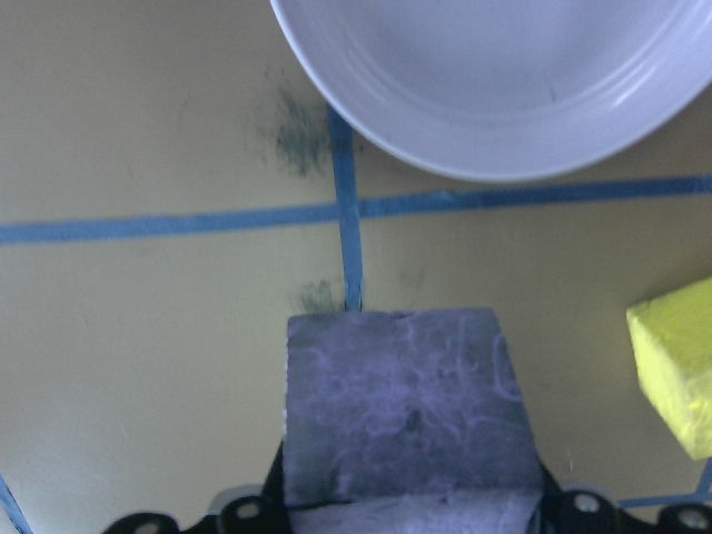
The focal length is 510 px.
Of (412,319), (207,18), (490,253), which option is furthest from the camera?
(490,253)

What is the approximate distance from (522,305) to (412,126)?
0.407 ft

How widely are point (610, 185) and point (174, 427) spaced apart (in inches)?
11.13

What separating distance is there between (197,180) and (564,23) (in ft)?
0.57

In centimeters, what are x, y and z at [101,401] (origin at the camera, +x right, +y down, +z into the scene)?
(-15.4, 8.1, 30.3)

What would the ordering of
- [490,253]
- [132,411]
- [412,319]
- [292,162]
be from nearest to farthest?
1. [412,319]
2. [292,162]
3. [490,253]
4. [132,411]

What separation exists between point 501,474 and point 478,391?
0.071ft

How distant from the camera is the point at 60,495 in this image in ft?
1.11

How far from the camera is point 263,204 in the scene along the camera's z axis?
0.25 metres

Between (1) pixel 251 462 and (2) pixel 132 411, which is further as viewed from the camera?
(1) pixel 251 462

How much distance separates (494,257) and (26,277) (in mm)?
242

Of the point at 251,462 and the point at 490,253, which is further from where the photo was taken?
the point at 251,462

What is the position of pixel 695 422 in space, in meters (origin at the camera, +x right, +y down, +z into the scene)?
(0.165, 0.078, 0.252)

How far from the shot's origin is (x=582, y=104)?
0.739ft

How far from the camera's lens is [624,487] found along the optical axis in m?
0.36

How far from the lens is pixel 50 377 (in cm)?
29.3

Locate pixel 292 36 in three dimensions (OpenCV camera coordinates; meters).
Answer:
(-0.026, -0.084, 0.189)

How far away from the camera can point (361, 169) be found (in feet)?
0.80

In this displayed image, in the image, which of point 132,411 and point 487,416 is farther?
point 132,411

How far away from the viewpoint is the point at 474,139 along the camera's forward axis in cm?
22.5

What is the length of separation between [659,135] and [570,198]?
0.05 m

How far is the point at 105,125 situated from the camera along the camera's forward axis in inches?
8.99

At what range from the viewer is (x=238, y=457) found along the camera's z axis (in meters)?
0.33
